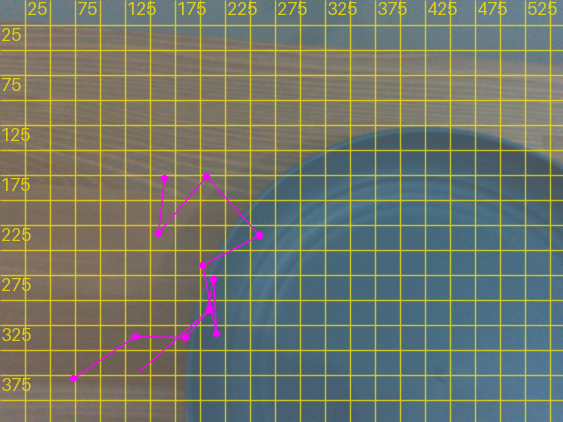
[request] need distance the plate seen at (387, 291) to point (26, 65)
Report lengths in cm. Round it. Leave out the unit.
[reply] 20
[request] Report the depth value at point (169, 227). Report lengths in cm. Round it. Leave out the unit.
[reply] 23
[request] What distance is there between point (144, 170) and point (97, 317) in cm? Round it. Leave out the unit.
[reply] 7
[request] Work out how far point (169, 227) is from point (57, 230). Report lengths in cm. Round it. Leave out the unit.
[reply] 5
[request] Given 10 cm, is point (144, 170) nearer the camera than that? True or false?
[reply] False.
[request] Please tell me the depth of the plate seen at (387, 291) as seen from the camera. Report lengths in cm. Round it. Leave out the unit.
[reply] 23
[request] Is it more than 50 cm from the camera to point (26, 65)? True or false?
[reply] False.
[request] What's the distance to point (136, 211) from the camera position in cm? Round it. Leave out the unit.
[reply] 24
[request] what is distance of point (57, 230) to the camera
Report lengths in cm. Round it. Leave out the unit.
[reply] 23
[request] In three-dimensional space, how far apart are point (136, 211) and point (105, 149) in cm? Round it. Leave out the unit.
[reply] 3
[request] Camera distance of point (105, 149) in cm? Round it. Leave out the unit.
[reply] 25
